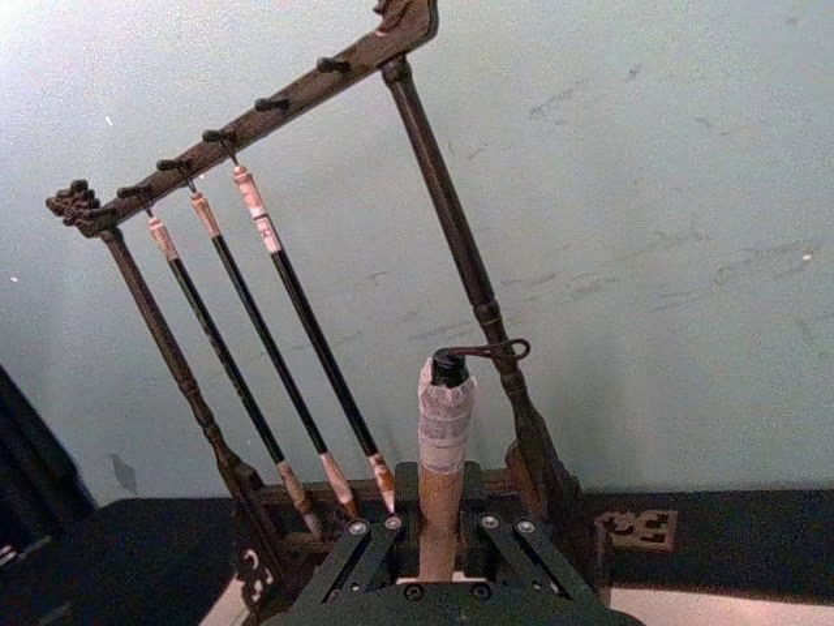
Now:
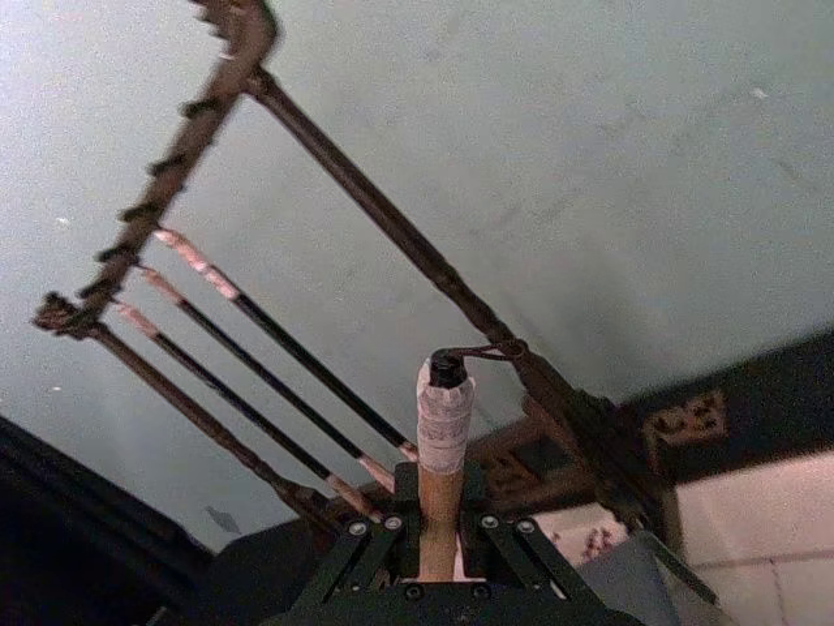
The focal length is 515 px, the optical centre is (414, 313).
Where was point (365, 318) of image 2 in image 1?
[365, 325]
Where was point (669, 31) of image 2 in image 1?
[750, 174]
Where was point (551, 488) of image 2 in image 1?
hidden
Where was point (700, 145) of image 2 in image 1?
[738, 281]
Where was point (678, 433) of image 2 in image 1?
[624, 537]
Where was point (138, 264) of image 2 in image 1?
[191, 185]
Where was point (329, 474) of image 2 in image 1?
[282, 459]
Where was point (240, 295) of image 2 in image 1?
[280, 252]
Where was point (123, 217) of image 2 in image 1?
[205, 136]
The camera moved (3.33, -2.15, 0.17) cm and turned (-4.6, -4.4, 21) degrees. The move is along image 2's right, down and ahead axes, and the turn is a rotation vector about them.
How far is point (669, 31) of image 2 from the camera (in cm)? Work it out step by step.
Match in image 1: (750, 174)
Lens distortion: small
With the camera's turn undone = (750, 174) rotated by (4.6, 4.4, -21) degrees = (734, -9)
Shift in x = 734 - 669 = 65 px
Pixels from centre = 734 - 414 = 320 px
Depth = (focal length * move right - pixels from centre * move ahead) / shift = (515 * 3.33 - 320 * 0.17) / 65 = (1714.95 - 54.4) / 65 = 1660.55 / 65 = 25.5 cm
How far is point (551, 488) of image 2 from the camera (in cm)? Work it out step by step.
Match in image 1: hidden, so can't triangulate
Depth by eye ~ 31.4 cm
